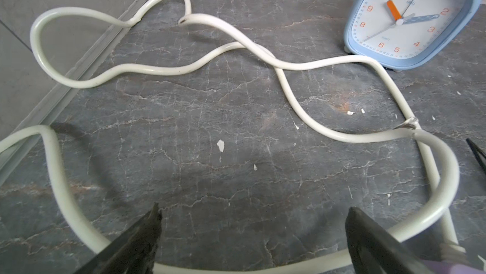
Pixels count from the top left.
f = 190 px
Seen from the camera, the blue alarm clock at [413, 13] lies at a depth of 17 cm.
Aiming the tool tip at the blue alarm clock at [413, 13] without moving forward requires 15 cm right and 9 cm up.
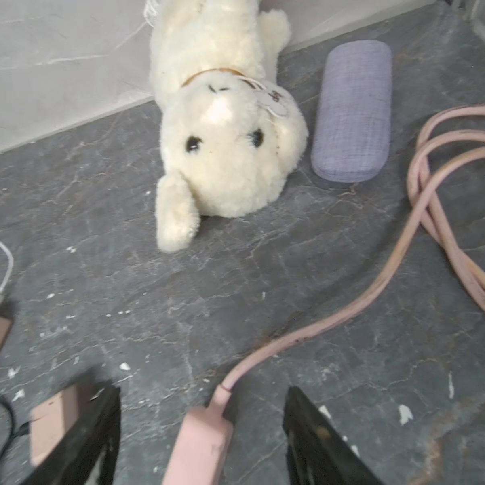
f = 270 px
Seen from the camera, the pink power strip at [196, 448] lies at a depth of 16 cm.
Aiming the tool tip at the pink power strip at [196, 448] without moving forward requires 1 cm left and 9 cm down.
